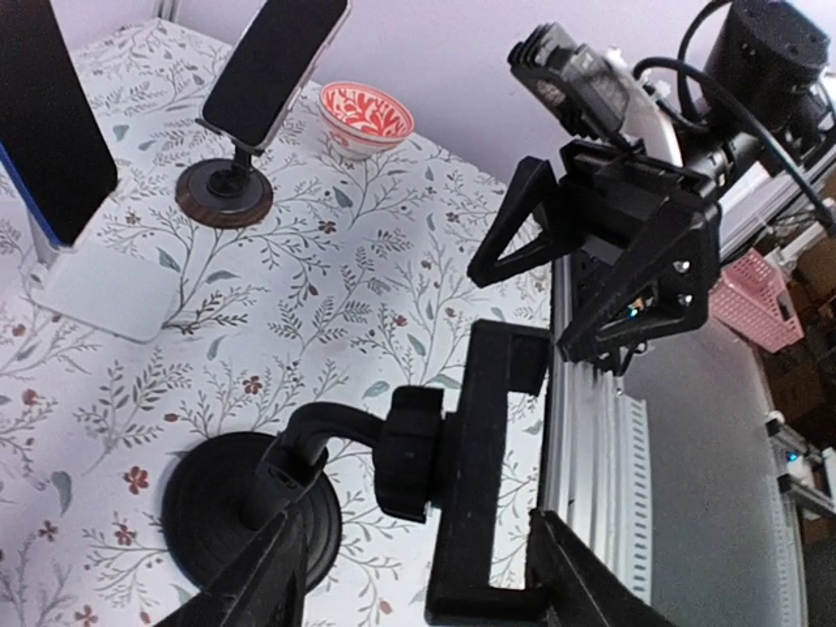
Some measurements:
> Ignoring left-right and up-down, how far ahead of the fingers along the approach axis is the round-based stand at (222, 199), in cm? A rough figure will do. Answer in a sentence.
The remaining forward travel before the fingers are even with the round-based stand at (222, 199) is 31 centimeters.
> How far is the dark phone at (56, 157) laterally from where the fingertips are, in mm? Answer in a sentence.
Centering the tool tip on the dark phone at (56, 157) calls for a sideways translation of 191 millimeters left.
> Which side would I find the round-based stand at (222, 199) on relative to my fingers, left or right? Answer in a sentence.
To center on the round-based stand at (222, 199), the arm must translate left.
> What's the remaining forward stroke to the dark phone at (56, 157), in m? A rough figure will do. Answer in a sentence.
The approach depth from the fingertips to the dark phone at (56, 157) is about 0.13 meters.
